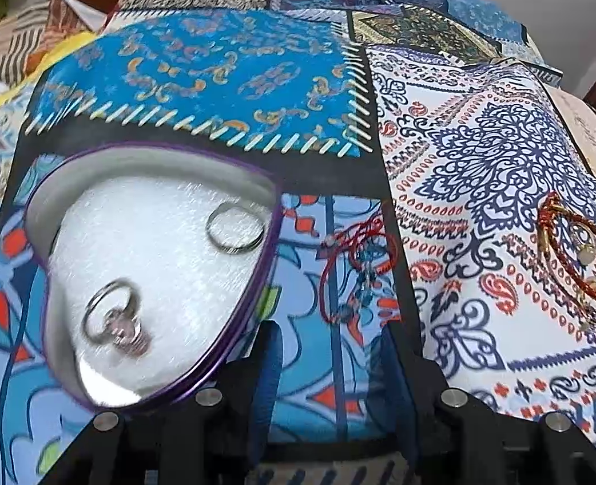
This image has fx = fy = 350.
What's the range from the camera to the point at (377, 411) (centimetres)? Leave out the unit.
10.8
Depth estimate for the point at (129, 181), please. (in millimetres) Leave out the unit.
125
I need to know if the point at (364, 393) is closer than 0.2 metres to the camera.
yes
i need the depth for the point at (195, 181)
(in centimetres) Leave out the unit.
12.8
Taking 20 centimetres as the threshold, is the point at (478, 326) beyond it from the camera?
no
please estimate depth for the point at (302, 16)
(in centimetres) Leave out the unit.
34.5
